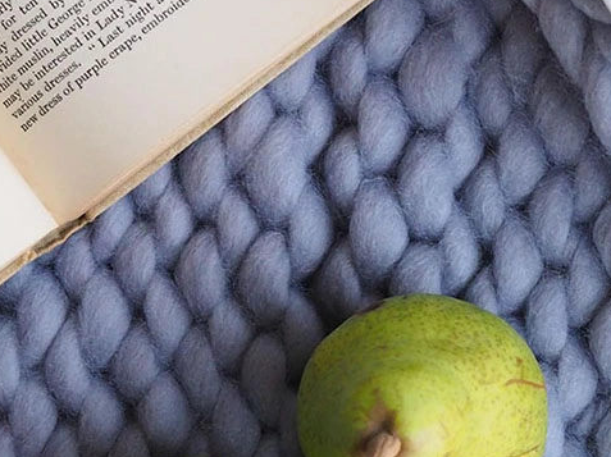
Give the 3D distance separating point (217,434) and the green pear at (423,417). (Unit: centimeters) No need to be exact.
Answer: 12 centimeters.
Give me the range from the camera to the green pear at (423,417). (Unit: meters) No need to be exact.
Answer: 0.70 meters.
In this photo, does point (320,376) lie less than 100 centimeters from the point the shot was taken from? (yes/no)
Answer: Yes.
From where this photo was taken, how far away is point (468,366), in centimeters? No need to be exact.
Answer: 72 centimeters.
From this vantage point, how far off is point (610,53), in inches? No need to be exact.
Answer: 30 inches.
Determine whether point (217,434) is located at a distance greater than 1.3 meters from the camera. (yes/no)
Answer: No.
